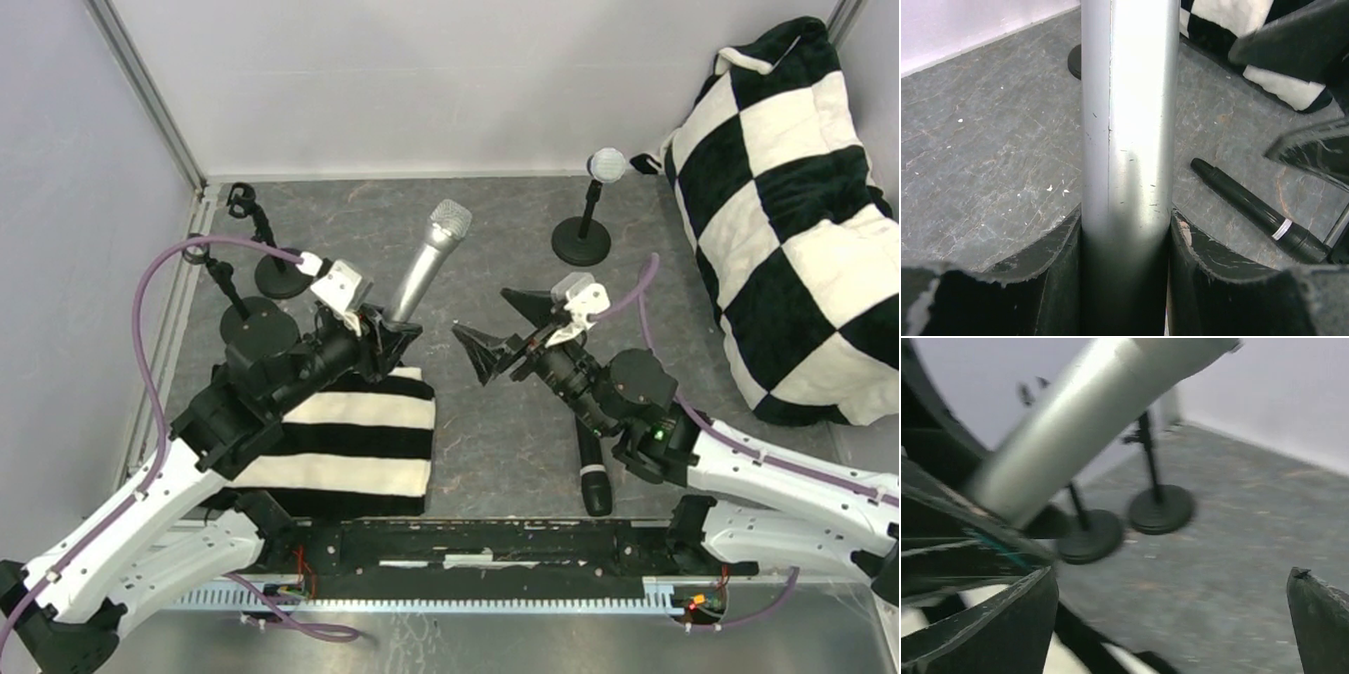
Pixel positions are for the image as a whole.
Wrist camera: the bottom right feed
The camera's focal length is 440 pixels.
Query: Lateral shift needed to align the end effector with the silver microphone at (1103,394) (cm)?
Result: left 2.6
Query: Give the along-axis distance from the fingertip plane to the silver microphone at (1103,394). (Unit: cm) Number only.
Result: 6.1
